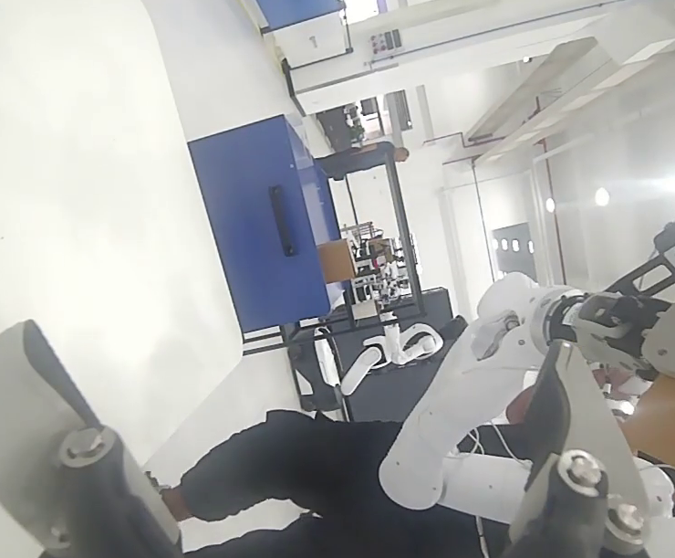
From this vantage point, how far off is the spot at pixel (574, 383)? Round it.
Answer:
~0.1 meters
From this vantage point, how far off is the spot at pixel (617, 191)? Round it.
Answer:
~6.0 meters
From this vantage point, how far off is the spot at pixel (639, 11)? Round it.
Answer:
~4.8 meters
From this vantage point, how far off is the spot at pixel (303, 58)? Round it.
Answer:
~6.3 meters
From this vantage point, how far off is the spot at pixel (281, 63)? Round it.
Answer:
~6.4 meters
